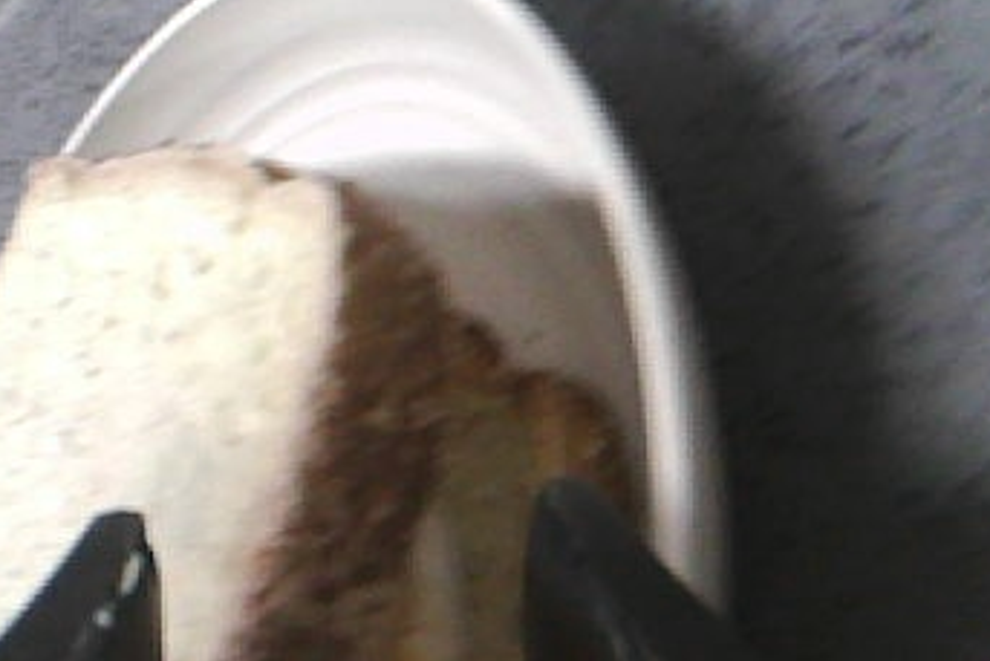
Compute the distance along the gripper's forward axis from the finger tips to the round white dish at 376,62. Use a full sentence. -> Looking down the gripper's axis, the fingertips are behind the round white dish at 376,62 by 0.129 metres.
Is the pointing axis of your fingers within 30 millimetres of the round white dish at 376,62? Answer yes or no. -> Yes.
